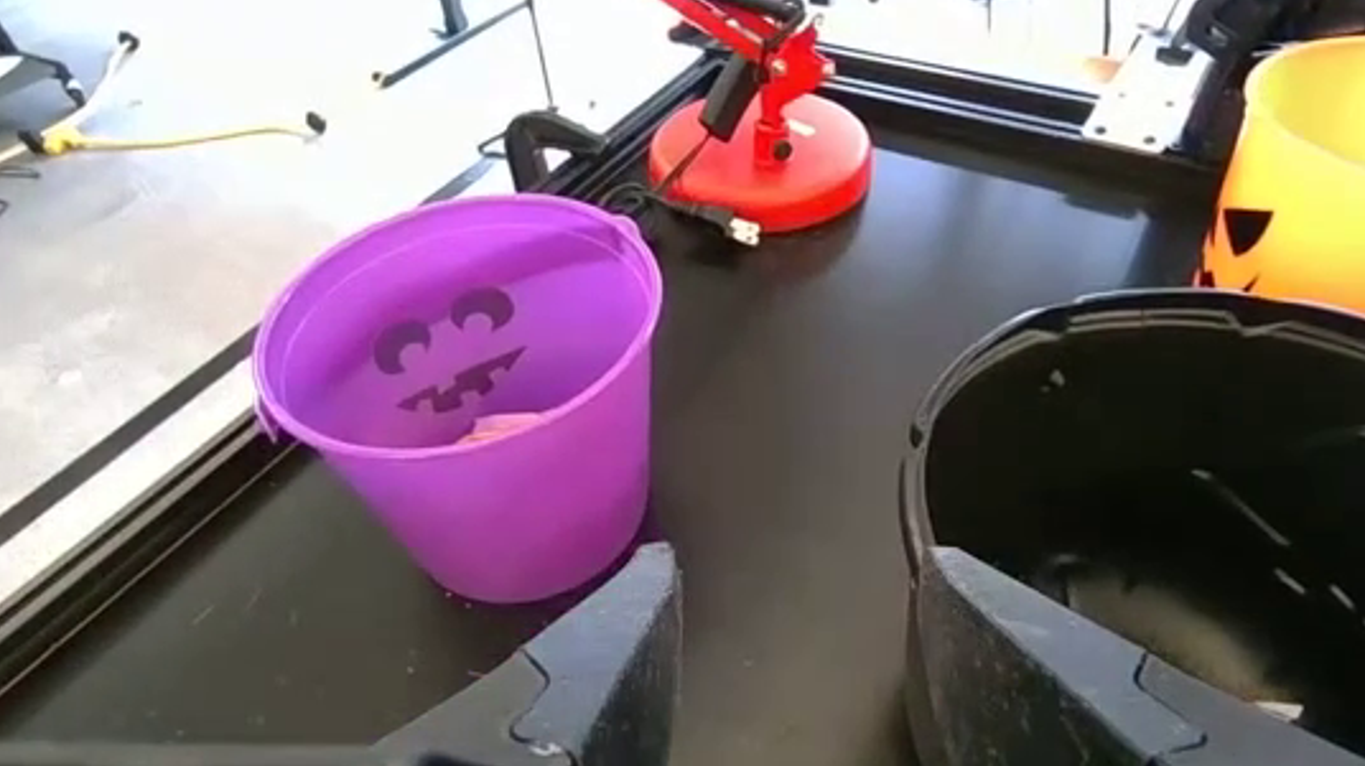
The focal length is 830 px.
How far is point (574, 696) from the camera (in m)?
0.067
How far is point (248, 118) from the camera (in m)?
2.467
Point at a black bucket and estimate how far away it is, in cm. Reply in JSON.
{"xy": [1205, 469], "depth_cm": 28.1}
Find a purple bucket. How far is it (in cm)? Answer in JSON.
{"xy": [474, 311], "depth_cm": 37.4}
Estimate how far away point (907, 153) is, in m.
0.563
